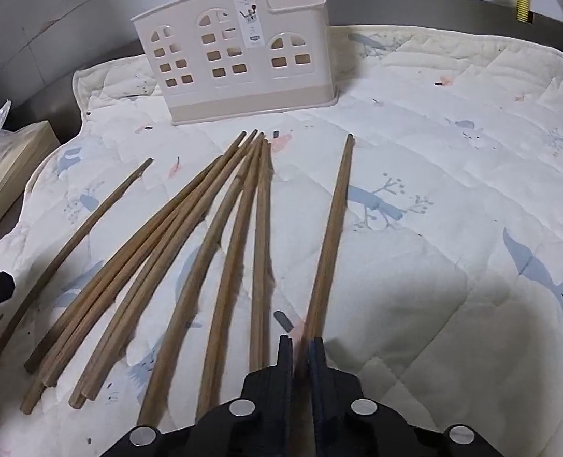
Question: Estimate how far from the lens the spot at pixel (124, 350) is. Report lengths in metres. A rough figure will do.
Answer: Roughly 0.15 m from the viewpoint.

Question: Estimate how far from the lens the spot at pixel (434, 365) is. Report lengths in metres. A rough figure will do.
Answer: Roughly 0.11 m from the viewpoint.

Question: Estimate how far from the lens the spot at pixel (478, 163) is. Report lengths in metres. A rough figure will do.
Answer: Roughly 0.20 m from the viewpoint.

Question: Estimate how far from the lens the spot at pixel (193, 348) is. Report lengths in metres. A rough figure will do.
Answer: Roughly 0.14 m from the viewpoint.

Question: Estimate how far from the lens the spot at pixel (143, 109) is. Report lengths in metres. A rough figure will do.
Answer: Roughly 0.40 m from the viewpoint.

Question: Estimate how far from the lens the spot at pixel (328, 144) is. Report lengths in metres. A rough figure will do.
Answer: Roughly 0.25 m from the viewpoint.

